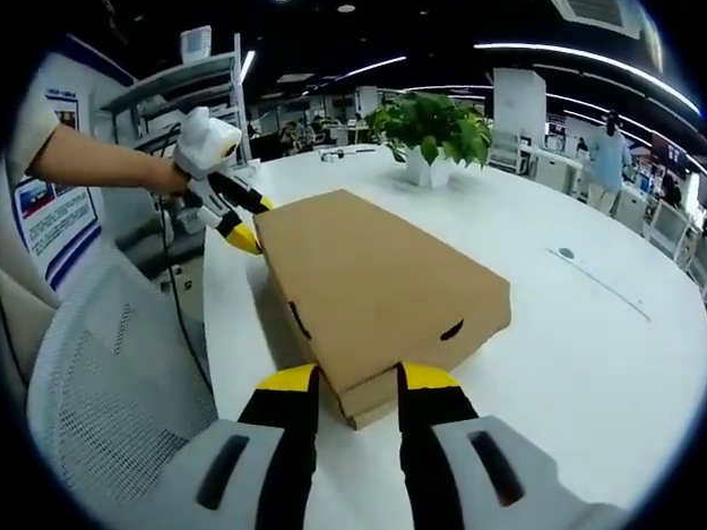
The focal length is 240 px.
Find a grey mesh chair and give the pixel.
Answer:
(118, 368)

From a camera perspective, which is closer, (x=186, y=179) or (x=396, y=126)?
(x=186, y=179)

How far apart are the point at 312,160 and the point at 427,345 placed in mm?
1305

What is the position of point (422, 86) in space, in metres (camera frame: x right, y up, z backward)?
(1.784, 4.638, -4.750)

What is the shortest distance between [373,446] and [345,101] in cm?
715.1

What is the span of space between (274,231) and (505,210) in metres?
0.548

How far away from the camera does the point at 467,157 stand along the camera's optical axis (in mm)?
588

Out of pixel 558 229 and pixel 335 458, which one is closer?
pixel 335 458

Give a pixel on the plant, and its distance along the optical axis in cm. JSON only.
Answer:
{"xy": [434, 130], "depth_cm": 53.2}

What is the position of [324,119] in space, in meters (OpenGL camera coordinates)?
(-0.807, 3.931, -5.573)

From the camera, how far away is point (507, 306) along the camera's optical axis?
6.53 inches

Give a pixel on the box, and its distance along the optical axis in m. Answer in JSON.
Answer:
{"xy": [378, 283], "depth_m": 0.174}

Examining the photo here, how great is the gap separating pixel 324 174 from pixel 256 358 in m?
0.795

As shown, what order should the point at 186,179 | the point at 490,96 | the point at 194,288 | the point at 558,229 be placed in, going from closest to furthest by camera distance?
the point at 186,179 → the point at 558,229 → the point at 194,288 → the point at 490,96

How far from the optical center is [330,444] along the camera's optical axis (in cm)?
15.5

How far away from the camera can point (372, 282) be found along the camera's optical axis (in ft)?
0.575

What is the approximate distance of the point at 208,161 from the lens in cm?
22.3

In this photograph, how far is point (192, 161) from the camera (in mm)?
213

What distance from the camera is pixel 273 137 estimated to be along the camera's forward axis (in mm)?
2500

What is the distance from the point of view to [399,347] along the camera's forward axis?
5.03 inches
